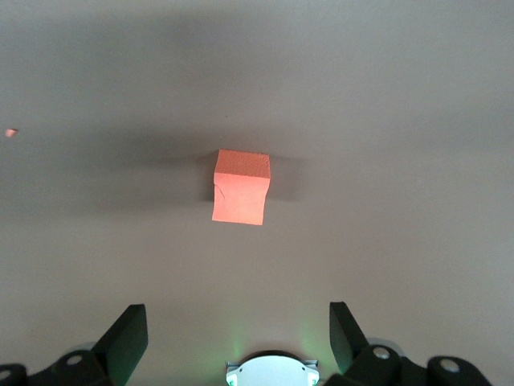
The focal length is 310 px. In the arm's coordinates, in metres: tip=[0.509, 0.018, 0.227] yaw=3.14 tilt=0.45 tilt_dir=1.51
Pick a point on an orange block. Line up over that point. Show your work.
Orange block: pixel (242, 173)
Spot straight below the gripper: (252, 137)
Offset right in the image ≈ -0.009 m
Offset up in the image ≈ -0.019 m
Image right, in the arm's axes = (cos(yaw), sin(yaw)) = (cos(3.14), sin(3.14)) = (-1.000, 0.002)
Image up, in the arm's axes = (-sin(yaw), cos(yaw)) = (-0.002, -1.000)
Move = offset right × image right + offset up × image up = -0.009 × (-1.000, 0.002) + (-0.019) × (-0.002, -1.000) = (0.009, 0.019) m
Target = tip + move = (0.509, 0.018) + (0.009, 0.019) = (0.518, 0.037) m
Distance to move = √(0.009² + 0.019²) = 0.021 m
Lined up before the move (within 0.02 m)? 0.021 ≥ 0.02, so no
